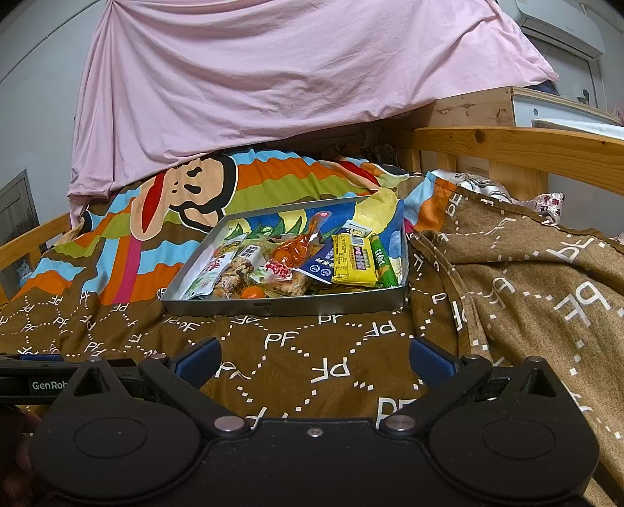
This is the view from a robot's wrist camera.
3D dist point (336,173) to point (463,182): 355 millimeters
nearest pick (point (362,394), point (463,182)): point (362,394)
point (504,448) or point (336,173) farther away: point (336,173)
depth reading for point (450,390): 67 millimeters
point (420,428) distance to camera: 53 millimeters
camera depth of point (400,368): 213 millimeters
